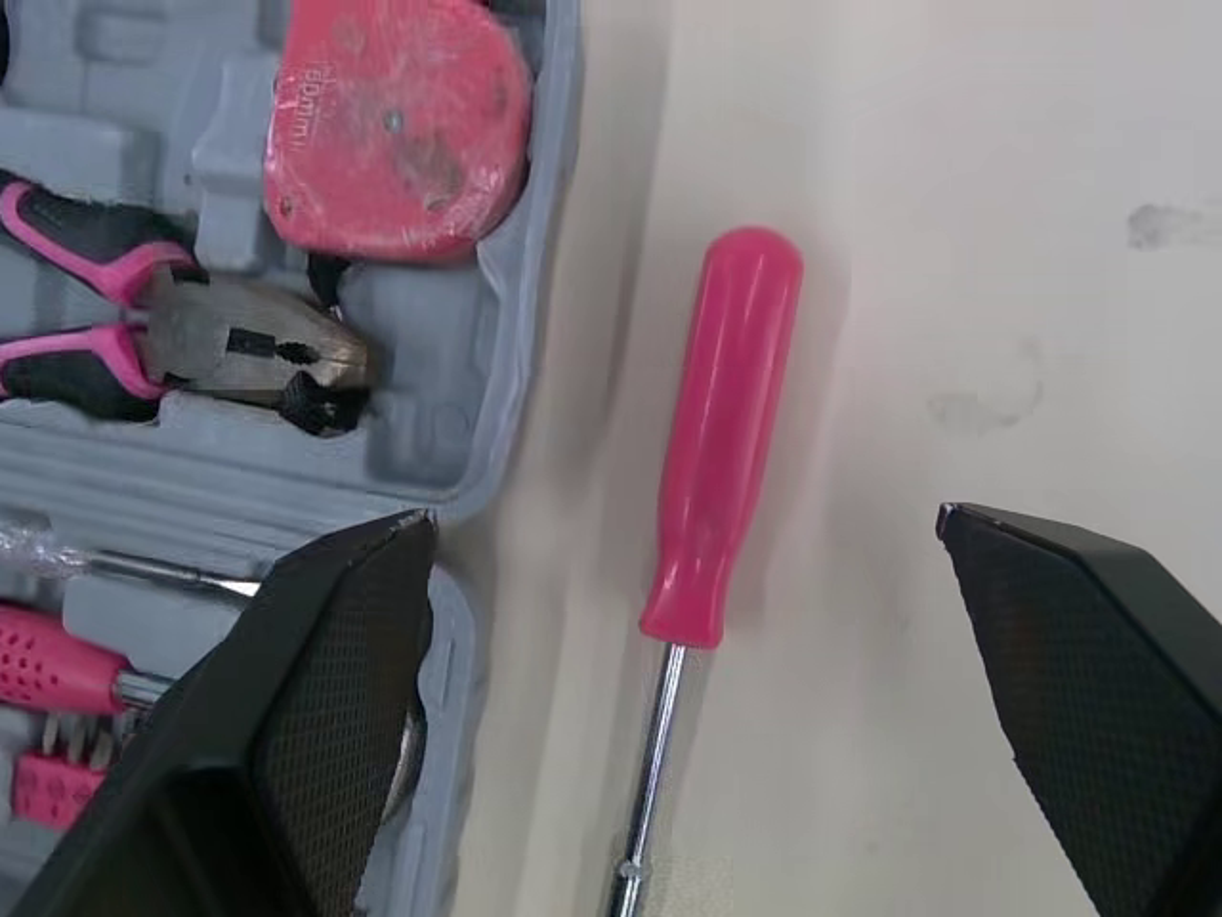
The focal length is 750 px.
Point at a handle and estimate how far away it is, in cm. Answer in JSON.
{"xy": [111, 247], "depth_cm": 16.7}
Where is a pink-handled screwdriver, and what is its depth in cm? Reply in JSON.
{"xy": [753, 268], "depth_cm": 14.8}
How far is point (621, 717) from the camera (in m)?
0.174
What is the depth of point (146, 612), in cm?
17.6
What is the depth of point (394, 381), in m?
0.166
